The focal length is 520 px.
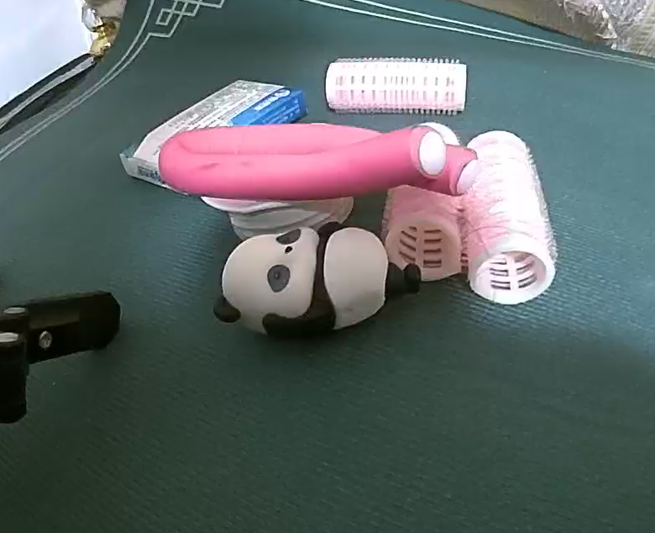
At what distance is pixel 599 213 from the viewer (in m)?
0.18

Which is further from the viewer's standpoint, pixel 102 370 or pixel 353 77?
pixel 353 77

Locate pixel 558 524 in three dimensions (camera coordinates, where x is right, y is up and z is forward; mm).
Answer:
(52, -58, 98)

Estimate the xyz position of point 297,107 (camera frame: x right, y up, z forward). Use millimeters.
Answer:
(-18, 85, 267)

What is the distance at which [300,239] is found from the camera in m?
0.15

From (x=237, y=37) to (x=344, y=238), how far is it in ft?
1.16

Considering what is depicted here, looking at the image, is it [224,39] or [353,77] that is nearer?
[353,77]

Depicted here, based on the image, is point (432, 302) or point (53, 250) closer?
point (432, 302)

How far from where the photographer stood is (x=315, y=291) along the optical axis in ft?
0.46

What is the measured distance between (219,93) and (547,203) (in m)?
0.19

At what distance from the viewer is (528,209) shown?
151 mm

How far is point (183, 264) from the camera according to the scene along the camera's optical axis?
0.635 feet

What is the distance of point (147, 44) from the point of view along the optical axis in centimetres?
44.8

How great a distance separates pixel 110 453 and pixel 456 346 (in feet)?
0.35

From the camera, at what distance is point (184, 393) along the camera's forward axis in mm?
146

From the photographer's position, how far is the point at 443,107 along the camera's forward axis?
255mm

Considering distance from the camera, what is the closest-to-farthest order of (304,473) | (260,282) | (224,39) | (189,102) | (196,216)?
(304,473)
(260,282)
(196,216)
(189,102)
(224,39)

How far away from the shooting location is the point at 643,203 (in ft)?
0.62

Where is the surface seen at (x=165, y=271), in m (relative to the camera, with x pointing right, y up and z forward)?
(-0.062, 0.000, 0.192)

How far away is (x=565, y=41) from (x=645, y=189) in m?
0.23

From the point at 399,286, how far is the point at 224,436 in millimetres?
66

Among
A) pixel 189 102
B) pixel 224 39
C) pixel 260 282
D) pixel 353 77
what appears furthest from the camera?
pixel 224 39
